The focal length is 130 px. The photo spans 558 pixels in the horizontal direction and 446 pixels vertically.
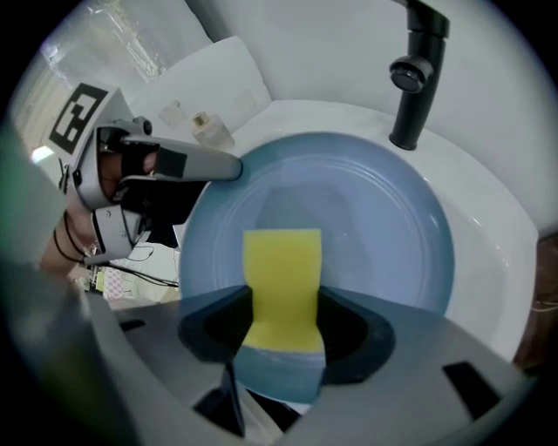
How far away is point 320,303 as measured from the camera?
85mm

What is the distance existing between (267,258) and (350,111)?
297mm

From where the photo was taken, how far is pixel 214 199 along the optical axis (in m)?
0.125

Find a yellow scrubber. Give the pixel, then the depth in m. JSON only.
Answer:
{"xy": [281, 283], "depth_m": 0.091}

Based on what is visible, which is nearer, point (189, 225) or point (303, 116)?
point (189, 225)

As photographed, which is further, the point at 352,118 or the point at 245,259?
the point at 352,118

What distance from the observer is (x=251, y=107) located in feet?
0.973

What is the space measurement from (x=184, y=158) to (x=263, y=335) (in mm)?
152

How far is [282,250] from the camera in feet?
0.307

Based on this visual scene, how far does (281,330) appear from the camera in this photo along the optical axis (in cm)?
8.7

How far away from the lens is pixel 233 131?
0.309 meters

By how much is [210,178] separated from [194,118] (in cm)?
21.5

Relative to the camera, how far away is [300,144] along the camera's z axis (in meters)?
0.119

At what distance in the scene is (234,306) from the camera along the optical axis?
2.63 inches

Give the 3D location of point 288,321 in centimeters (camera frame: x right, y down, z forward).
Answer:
(0.4, 7.7, 8.8)

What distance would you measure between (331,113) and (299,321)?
327 mm

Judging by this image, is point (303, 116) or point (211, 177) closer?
point (211, 177)

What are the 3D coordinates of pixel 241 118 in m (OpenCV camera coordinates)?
(-0.116, -0.288, 0.301)
